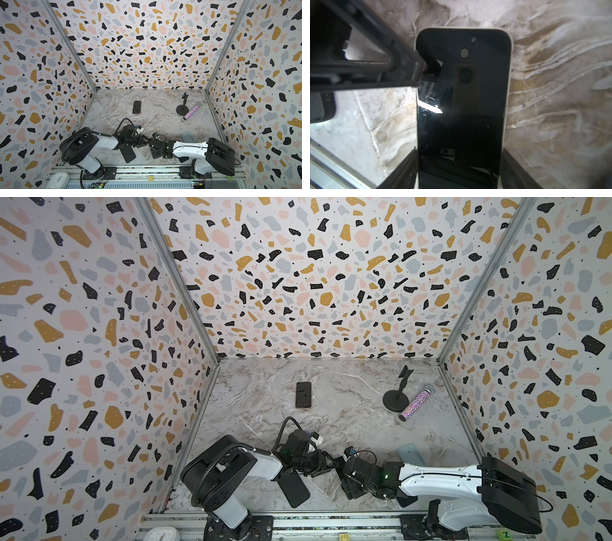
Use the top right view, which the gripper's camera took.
### How far left or right should I steer the arm to line up with the phone at column 462, row 81 (m)?
right: 0.004 m

### Still short of the phone at column 462, row 81 after the jaws advance 0.01 m straight ahead?
yep

### Please tell me how far I should go up or down in the gripper's own frame to center on the phone at column 462, row 81. In m, please.
up: 0.053 m

